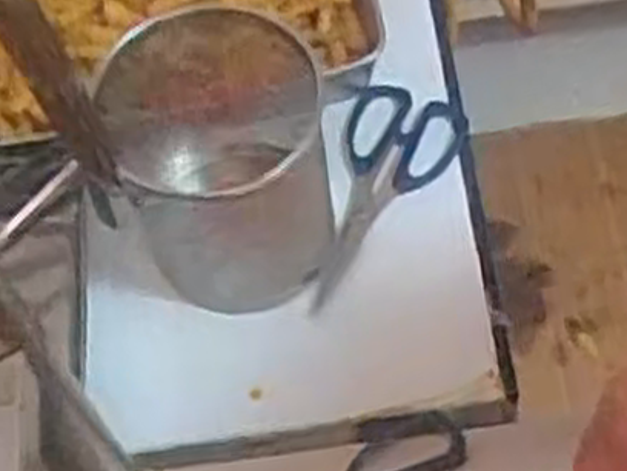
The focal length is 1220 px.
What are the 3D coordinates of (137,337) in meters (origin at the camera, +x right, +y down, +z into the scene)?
(-0.116, 0.068, 0.822)

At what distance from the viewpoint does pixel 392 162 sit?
0.879 m

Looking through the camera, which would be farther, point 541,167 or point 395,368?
point 541,167

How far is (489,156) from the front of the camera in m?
1.689

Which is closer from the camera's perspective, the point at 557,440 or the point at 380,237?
the point at 557,440

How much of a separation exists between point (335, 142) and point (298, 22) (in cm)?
9.4

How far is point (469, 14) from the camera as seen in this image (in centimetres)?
165.0

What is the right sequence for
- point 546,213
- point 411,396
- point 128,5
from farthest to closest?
point 546,213 → point 128,5 → point 411,396

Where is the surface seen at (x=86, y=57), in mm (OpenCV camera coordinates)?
(-156, -122, 879)

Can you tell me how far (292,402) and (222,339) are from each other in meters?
0.066

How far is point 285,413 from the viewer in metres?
0.804

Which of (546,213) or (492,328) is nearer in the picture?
(492,328)

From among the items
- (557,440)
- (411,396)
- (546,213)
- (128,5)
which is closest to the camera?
(557,440)

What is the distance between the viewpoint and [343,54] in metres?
0.925

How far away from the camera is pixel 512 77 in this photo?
1.717m

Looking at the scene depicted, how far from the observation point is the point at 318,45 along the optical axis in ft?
3.018

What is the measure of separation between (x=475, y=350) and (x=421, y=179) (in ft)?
0.436

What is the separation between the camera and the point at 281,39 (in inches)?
33.00

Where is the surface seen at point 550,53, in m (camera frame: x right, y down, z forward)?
(0.336, -0.257, 1.736)

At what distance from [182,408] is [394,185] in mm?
215

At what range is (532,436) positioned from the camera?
2.374 feet

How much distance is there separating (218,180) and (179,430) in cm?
19.7

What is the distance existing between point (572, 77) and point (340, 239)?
995 millimetres
